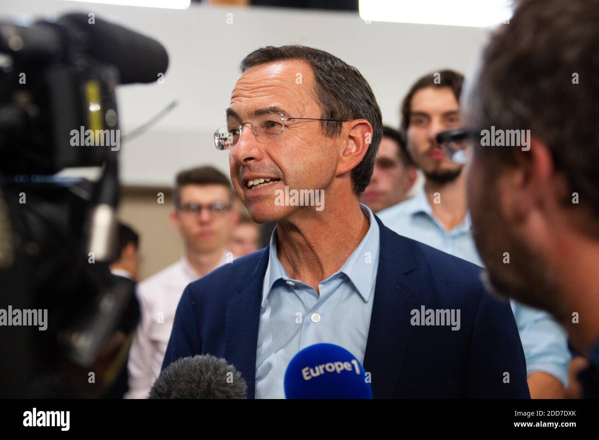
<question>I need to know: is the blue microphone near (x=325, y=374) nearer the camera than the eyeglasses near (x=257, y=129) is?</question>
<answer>yes</answer>
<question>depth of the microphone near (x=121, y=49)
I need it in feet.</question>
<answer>The range from the camera to the microphone near (x=121, y=49) is 3.6 feet.</answer>
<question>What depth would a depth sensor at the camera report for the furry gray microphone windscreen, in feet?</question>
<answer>The picture puts the furry gray microphone windscreen at a depth of 3.6 feet.</answer>
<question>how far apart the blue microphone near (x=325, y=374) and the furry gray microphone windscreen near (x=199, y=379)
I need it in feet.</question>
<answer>The vector from the blue microphone near (x=325, y=374) to the furry gray microphone windscreen near (x=199, y=379) has a length of 0.5 feet.</answer>
